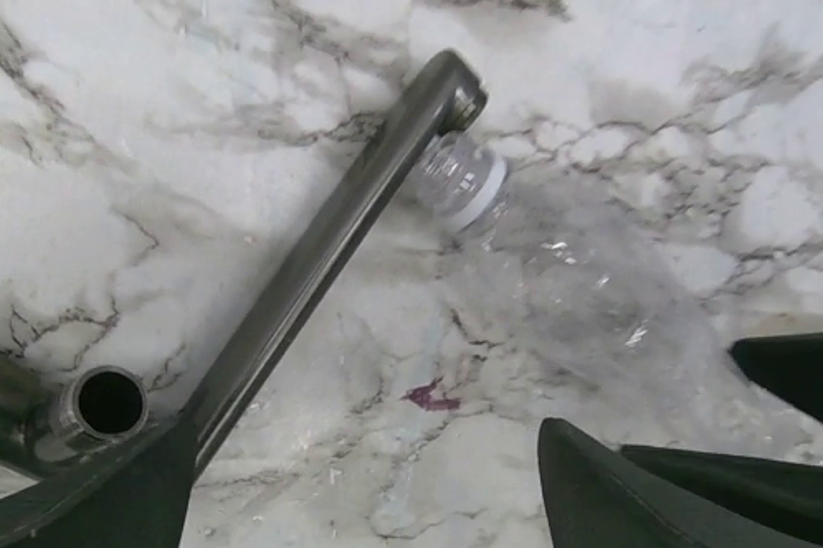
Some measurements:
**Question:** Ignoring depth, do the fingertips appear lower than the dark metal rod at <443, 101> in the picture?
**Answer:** Yes.

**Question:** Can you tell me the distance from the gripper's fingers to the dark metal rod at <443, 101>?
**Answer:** 13.0 centimeters.

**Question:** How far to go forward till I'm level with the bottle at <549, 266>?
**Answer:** 13.2 centimeters.

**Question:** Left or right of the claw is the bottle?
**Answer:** Right.

